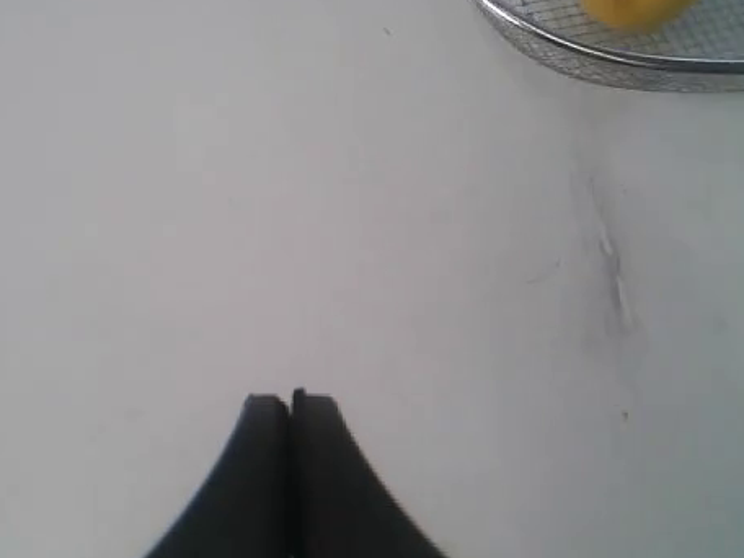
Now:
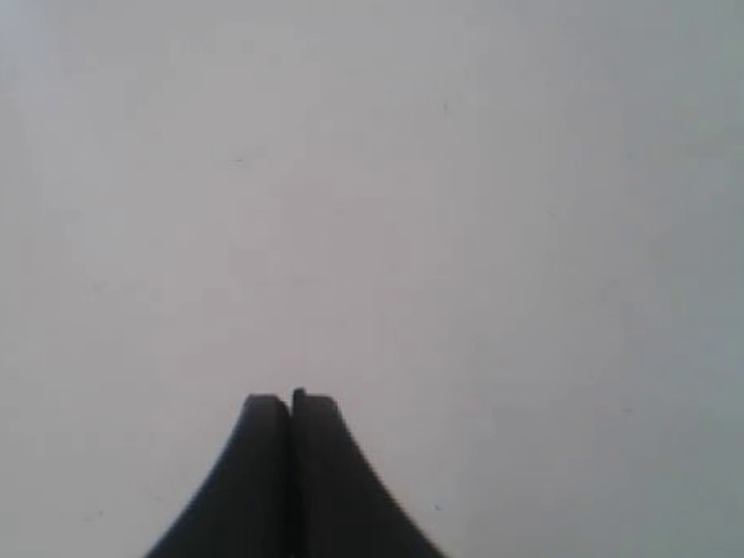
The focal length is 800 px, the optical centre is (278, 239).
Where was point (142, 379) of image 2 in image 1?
[22, 553]
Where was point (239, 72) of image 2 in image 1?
[41, 192]
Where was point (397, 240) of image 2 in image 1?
[216, 363]
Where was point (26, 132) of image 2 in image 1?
out of view
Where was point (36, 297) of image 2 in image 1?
out of view
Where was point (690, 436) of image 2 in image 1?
[455, 506]
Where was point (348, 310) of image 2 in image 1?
[186, 444]
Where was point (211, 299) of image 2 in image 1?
[66, 457]
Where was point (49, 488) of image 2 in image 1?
out of view
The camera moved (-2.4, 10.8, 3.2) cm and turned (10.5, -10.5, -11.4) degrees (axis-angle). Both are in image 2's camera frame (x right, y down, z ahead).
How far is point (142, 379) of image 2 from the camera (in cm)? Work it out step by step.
In image 1: (22, 553)
Lens distortion: small
Corrected for the turn = (22, 553) rotated by (-10.5, 10.5, 11.4) degrees = (88, 669)
Disparity in y = 669 - 379 = 290 px
Pixels from centre = 669 - 239 = 430 px
Depth = (focal length * move down - pixels from centre * move ahead) / disparity = (800 * 10.8 - 430 * 3.2) / 290 = (8640 - 1376) / 290 = 7264 / 290 = 25.0 cm
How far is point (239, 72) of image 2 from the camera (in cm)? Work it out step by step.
In image 1: (41, 192)
Lens distortion: small
Corrected for the turn = (41, 192) rotated by (-10.5, 10.5, 11.4) degrees = (192, 307)
Disparity in y = 307 - 72 = 235 px
Pixels from centre = 307 - 239 = 68 px
Depth = (focal length * move down - pixels from centre * move ahead) / disparity = (800 * 10.8 - 68 * 3.2) / 235 = (8640 - 217.6) / 235 = 8422.4 / 235 = 35.8 cm
